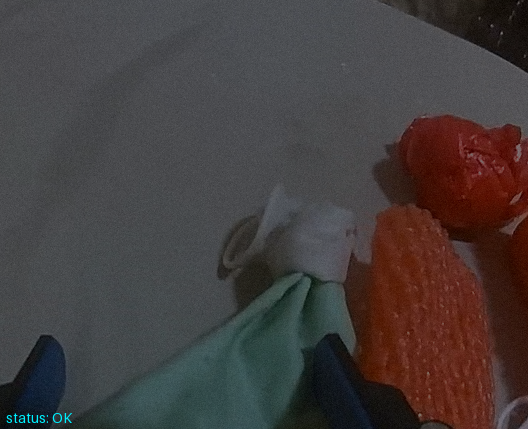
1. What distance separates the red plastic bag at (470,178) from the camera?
18.5 cm
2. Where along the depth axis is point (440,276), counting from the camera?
14.0 cm
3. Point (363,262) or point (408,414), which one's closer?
point (408,414)
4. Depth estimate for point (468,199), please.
18.8 cm
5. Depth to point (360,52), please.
31.7 cm
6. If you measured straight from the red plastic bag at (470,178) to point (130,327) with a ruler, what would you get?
14.8 cm
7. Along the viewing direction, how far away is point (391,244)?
14.6 cm
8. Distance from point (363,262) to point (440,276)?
3.7 cm
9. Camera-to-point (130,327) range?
13.1 cm
